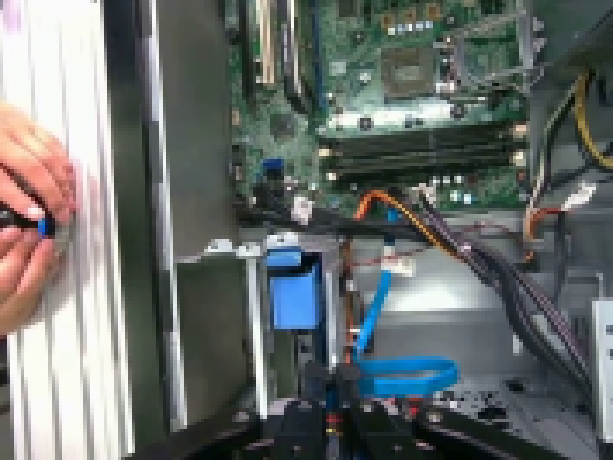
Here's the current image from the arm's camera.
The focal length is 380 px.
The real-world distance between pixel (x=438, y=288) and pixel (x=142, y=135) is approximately 10 inches.
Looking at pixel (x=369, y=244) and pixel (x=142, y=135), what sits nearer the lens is pixel (x=142, y=135).
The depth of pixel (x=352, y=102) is 13 inches.
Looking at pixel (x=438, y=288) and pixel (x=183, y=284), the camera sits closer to pixel (x=183, y=284).
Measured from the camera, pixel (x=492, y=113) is 12 inches away.
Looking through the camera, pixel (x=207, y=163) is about 11 inches away.
